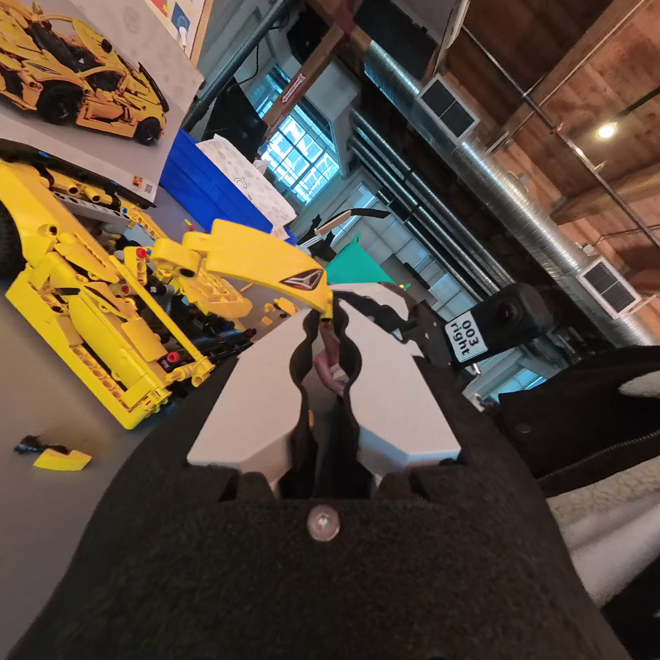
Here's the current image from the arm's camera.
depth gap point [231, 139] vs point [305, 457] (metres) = 1.1
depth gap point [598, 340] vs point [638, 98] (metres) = 2.2
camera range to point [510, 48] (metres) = 2.8
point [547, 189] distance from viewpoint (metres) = 3.6
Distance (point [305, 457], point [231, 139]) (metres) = 1.6
